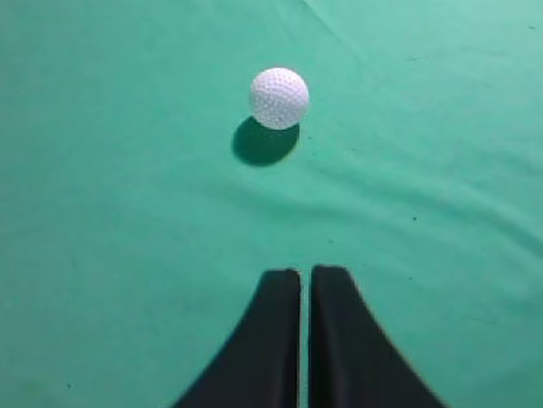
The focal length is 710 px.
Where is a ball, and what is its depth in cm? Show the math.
Pixel: (278, 88)
Endpoints: (280, 68), (280, 129)
Span in pixels = 129 - 68 = 61 px
Real span ~ 3.8 cm
Depth = focal length * real span / span in pixels = 710 * 3.8 / 61 = 44.2 cm
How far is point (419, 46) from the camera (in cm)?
52.7
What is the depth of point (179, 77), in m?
0.500
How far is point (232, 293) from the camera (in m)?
0.386
